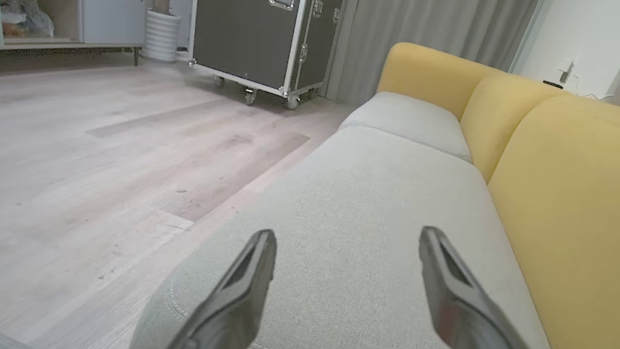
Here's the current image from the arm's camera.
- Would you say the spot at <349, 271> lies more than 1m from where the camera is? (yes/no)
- no
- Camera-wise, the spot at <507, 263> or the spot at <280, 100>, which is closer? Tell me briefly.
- Closer: the spot at <507, 263>
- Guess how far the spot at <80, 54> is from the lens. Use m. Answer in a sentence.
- The depth is 2.705m.
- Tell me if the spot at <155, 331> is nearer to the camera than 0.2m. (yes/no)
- no
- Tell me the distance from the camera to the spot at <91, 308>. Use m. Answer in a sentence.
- The spot at <91, 308> sits about 0.785m away.
